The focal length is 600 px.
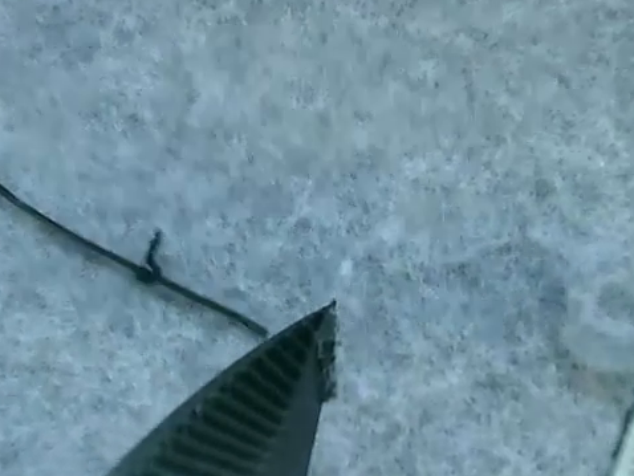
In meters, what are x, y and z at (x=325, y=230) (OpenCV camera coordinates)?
(0.002, -0.002, 0.146)

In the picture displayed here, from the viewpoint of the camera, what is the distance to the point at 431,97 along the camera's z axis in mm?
142

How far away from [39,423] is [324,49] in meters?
0.12

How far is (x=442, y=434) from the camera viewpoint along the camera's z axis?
0.14m

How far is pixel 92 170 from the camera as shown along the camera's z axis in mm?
162

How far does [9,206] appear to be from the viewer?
16.8 centimetres

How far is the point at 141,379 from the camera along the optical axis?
156 millimetres

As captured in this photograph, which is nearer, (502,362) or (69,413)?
(502,362)

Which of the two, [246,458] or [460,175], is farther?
[460,175]

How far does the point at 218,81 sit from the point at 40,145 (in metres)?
0.05

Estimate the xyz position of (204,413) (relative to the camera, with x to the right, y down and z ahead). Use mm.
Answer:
(-18, 29, 99)

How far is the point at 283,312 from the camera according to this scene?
0.15 meters

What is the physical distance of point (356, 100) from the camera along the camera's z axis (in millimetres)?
146

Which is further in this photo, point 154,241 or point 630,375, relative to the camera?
point 154,241

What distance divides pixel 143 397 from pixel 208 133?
0.07 metres

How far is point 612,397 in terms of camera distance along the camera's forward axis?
0.13m

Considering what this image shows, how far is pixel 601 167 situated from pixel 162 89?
110 mm

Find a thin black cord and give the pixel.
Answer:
[104,252]
